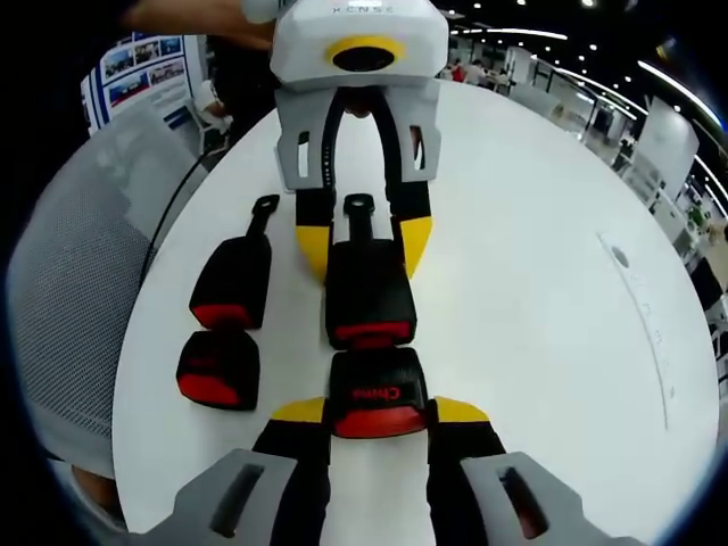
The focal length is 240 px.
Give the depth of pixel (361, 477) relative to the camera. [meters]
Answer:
It's about 0.106 m away.
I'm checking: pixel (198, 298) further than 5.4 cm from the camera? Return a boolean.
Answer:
true
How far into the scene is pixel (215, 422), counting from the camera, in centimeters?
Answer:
Roughly 11.7 cm from the viewpoint.
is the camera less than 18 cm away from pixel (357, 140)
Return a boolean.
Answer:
false
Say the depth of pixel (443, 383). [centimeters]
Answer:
It's roughly 14.0 cm from the lens.
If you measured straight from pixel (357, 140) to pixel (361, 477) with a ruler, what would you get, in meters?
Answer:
0.412 m
